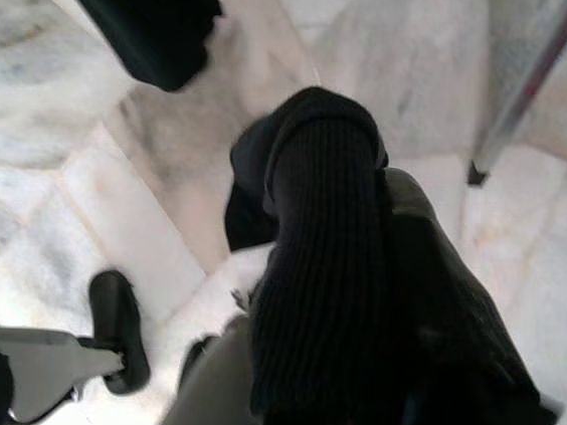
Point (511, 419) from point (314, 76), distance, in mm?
It comes to 626 mm.

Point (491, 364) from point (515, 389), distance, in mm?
It comes to 5 mm.

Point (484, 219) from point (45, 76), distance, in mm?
It comes to 741 mm.

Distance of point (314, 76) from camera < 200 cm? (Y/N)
Y

